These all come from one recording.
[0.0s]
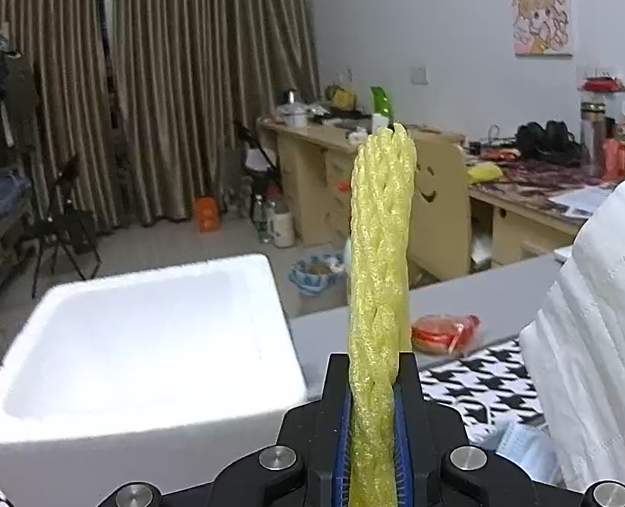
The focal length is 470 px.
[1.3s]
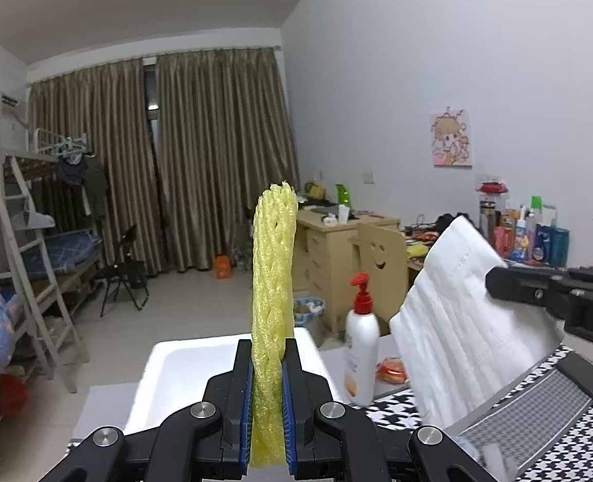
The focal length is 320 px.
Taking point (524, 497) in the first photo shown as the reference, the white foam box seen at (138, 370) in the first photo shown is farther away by 28 cm.
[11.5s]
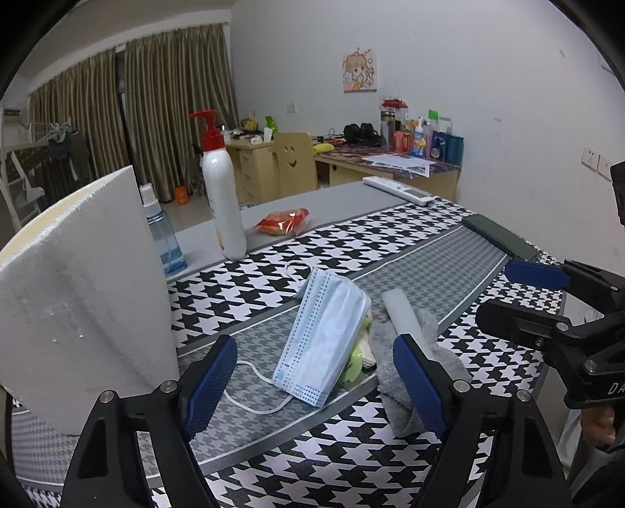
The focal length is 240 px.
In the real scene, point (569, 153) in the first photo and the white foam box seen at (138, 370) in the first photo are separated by 139 cm, point to point.
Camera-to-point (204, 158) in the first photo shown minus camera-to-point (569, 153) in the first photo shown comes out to 246 cm.
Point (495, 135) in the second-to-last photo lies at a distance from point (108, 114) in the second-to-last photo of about 377 cm.
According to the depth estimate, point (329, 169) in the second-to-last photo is 307 cm from the camera.
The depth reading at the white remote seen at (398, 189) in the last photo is 49 cm.
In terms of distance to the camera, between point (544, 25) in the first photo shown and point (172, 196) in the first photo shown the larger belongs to point (172, 196) in the first photo shown.
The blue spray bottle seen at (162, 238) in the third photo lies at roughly 27 cm from the camera.
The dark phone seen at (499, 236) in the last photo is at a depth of 33 cm.
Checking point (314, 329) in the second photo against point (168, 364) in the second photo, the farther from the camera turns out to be point (314, 329) in the second photo.
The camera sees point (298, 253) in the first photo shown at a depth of 283 cm.
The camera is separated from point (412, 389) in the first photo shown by 10 cm.
